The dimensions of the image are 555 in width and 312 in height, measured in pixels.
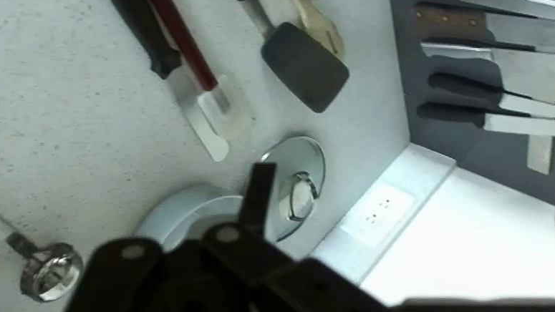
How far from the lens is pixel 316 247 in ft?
2.925

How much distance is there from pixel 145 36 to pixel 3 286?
0.902 ft

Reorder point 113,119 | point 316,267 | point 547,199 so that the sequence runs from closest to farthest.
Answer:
point 316,267
point 113,119
point 547,199

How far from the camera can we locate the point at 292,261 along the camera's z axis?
102 millimetres

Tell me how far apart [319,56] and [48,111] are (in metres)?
0.319

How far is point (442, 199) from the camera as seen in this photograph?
90.8cm

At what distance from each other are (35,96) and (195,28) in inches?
6.84

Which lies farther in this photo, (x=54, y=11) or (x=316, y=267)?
(x=54, y=11)

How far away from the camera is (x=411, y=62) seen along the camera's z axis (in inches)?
33.16

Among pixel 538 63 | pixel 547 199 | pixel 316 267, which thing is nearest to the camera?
pixel 316 267

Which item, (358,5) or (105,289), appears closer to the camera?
(105,289)

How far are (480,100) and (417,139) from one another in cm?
20.3

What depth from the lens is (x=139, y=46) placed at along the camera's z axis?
0.532 metres

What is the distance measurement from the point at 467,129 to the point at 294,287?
2.727 ft

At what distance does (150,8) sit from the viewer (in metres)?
0.509

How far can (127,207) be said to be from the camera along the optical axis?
0.601 m

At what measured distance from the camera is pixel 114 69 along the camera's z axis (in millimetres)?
524

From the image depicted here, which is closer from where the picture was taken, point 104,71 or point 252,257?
point 252,257

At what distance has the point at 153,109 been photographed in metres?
0.574

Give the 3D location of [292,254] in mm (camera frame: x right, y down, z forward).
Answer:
(25, 157, 851)

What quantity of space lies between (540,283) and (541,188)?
15.8cm

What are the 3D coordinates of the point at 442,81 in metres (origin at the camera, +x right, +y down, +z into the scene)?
(0.262, -0.118, 0.812)

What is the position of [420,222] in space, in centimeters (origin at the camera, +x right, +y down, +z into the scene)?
(24.3, 11.4, 88.6)
